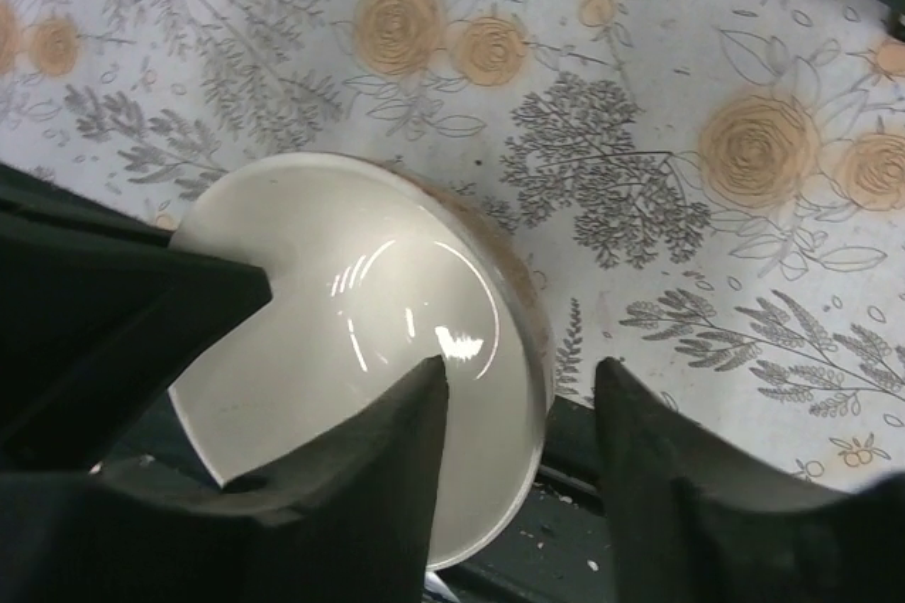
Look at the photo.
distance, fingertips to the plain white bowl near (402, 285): 7 cm
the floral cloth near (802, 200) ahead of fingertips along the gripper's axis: 8 cm
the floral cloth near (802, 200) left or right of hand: right
